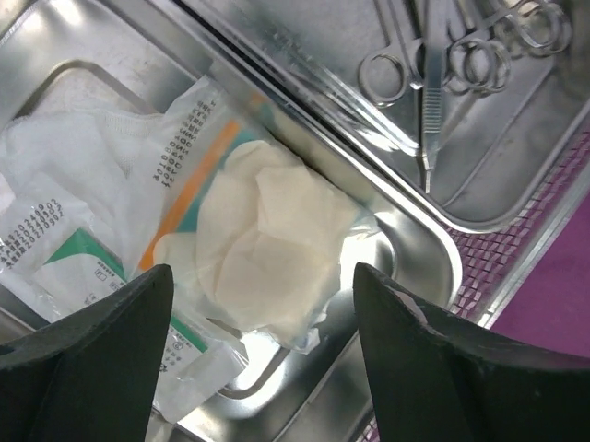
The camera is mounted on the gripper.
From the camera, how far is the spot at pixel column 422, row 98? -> 0.218 metres.
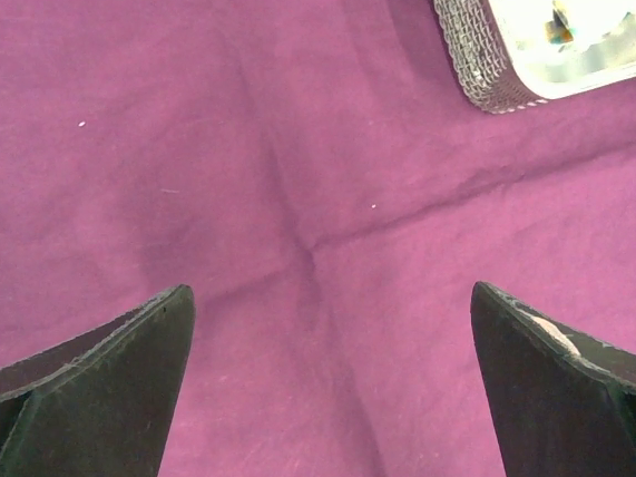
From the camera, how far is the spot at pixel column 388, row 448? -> 0.305 metres.
